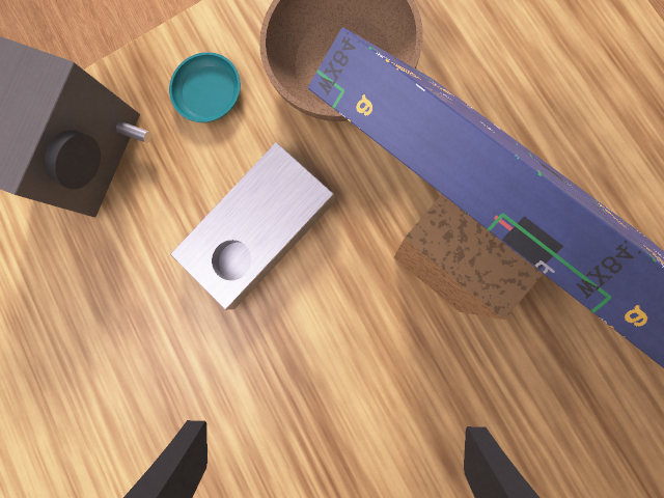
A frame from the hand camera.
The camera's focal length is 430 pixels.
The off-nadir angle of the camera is 8°.
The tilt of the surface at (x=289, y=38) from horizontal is 45°.
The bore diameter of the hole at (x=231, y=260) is 3 centimetres.
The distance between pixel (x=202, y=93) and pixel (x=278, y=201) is 11 centimetres.
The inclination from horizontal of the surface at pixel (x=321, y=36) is 0°.
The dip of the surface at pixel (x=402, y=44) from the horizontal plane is 49°.
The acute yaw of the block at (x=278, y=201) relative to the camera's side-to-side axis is 47°.
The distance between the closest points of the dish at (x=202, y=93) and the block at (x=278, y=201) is 5 centimetres.
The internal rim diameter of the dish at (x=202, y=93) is 5 centimetres.
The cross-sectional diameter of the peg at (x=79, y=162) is 4 centimetres.
